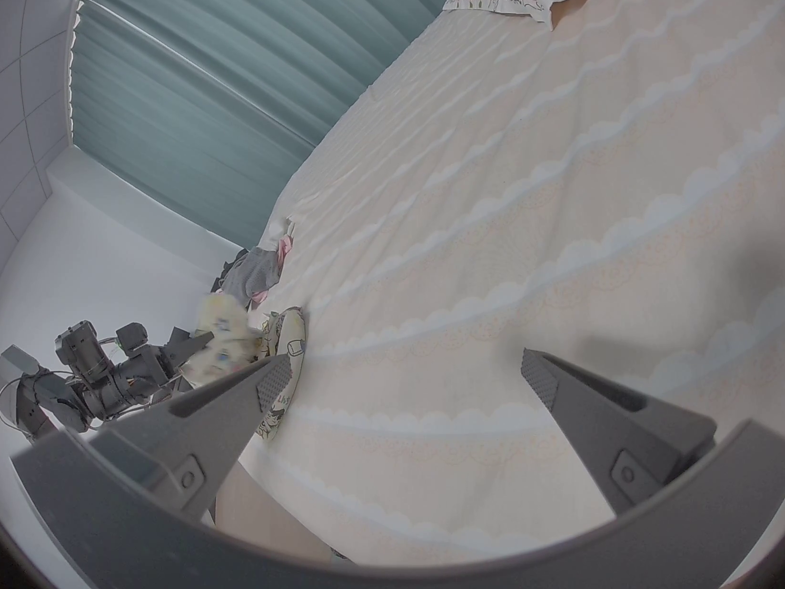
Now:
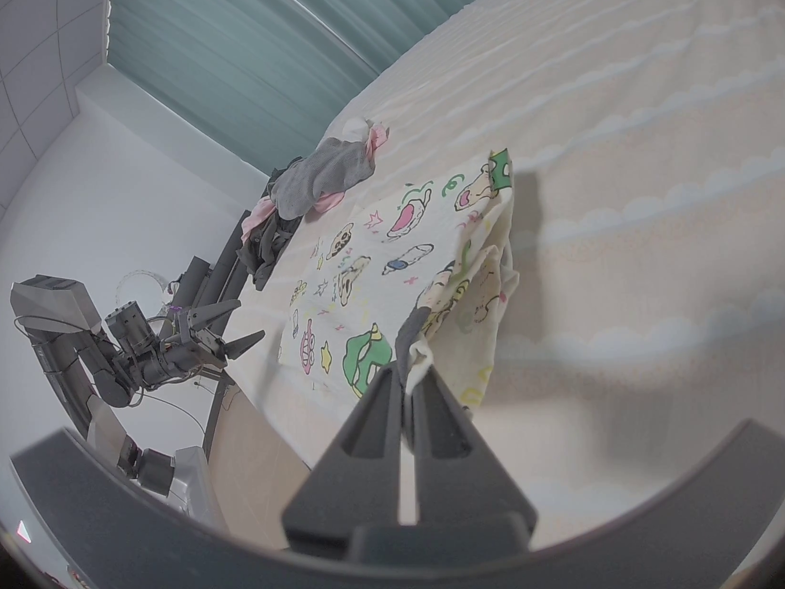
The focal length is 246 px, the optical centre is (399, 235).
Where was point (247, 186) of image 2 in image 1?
[216, 255]
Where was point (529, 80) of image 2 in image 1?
[341, 227]
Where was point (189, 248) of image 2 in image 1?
[169, 319]
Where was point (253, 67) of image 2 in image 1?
[205, 149]
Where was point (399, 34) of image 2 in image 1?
[326, 108]
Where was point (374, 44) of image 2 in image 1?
[307, 120]
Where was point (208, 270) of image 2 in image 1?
[189, 338]
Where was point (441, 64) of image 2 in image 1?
[329, 171]
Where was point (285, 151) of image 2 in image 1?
[249, 221]
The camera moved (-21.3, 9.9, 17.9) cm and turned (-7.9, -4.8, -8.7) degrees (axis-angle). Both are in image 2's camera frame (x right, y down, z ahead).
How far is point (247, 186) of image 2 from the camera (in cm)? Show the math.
In image 1: (216, 255)
Lens distortion: too large to triangulate
Estimated depth ≈ 223.9 cm
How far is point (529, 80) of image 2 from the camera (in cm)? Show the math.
In image 1: (341, 227)
Lens distortion: too large to triangulate
Estimated depth ≈ 24.2 cm
